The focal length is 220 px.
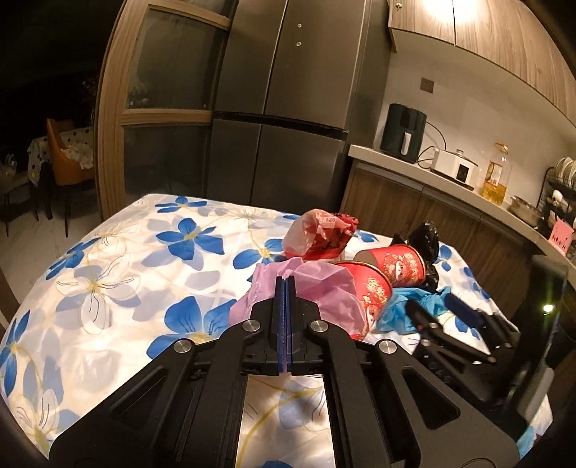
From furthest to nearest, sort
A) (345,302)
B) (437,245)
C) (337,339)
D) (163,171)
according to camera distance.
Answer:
(163,171)
(437,245)
(345,302)
(337,339)

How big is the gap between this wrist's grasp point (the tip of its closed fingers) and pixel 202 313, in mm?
100

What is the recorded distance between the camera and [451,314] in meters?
0.227

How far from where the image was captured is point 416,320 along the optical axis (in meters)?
0.150

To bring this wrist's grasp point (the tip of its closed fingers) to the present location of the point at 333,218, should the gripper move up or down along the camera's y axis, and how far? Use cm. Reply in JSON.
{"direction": "up", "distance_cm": 4.7}

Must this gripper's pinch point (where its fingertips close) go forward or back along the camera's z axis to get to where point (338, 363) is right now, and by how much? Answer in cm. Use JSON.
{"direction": "back", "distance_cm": 7.1}

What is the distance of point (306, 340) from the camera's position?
0.077m

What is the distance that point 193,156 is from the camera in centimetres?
111.7

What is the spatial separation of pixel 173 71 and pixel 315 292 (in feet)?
3.860

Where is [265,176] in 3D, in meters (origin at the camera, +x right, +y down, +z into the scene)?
(-0.090, -0.230, 0.939)

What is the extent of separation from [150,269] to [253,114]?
33.95 inches

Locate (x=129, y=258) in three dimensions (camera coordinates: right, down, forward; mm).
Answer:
(-188, 35, 213)

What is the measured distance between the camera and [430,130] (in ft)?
3.349

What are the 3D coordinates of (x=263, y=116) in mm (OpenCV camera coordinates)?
(-94, -482, 848)

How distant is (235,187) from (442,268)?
93.2cm

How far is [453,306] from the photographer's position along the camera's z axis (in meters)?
0.172

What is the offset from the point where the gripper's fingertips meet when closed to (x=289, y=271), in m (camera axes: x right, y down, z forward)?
(0.003, -0.008, 0.007)

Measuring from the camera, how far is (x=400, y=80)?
101.0cm

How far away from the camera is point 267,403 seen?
0.119 metres

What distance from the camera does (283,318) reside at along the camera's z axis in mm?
90

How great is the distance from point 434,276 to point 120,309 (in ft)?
1.210

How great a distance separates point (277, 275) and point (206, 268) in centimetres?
13.4

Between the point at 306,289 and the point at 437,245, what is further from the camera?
the point at 437,245

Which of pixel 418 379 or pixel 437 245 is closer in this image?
pixel 418 379

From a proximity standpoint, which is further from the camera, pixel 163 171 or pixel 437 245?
pixel 163 171

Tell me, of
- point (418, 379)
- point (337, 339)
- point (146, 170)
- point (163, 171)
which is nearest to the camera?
point (418, 379)

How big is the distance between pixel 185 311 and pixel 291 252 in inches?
5.23
